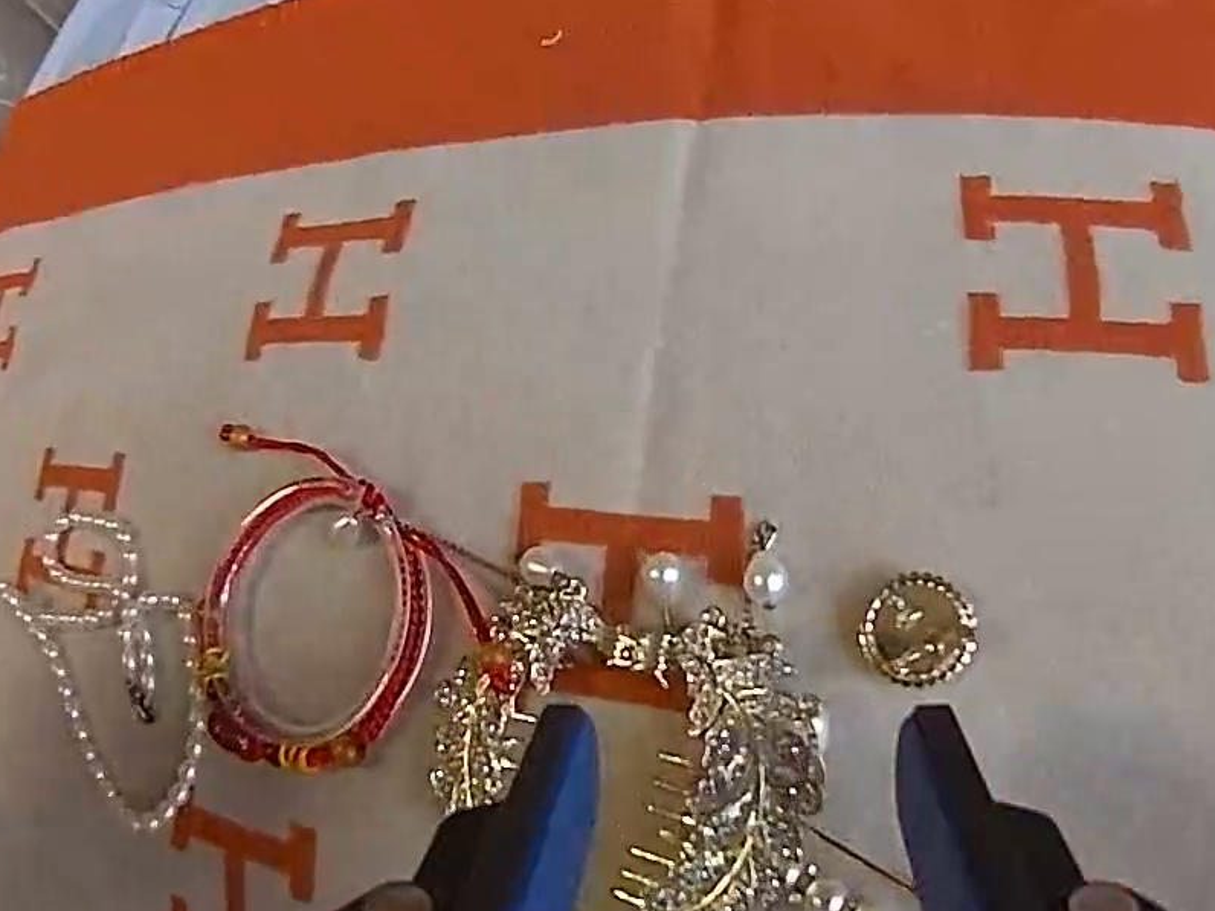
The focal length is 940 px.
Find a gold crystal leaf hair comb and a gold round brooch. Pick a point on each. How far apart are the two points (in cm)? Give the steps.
Gold crystal leaf hair comb: at (728, 795), depth ≈ 15.0 cm
Gold round brooch: at (919, 630), depth ≈ 15.4 cm
Difference in the image plane ≈ 4.2 cm
Depth difference = 15.4 − 15.0 = 0.4 cm
Distance = √(difference in the image plane² + depth difference²) = √(4.2² + 0.4²) = 4.2 cm
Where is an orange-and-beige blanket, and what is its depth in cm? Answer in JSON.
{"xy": [1049, 505], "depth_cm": 15.7}
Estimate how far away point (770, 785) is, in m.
0.15
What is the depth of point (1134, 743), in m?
0.14
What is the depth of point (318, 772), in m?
0.17
